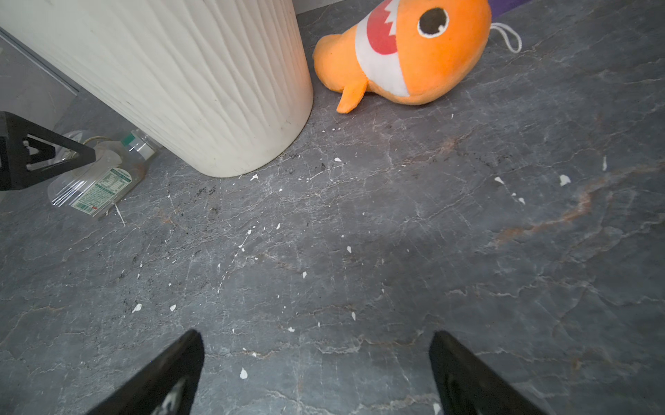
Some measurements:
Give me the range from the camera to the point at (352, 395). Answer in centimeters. 18.1 centimeters
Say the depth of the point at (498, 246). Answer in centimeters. 19.5 centimeters
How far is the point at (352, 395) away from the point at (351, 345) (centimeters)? 3.2 centimeters
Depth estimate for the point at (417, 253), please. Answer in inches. 8.3 inches
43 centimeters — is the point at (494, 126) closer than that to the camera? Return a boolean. true
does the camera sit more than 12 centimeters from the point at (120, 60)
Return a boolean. true
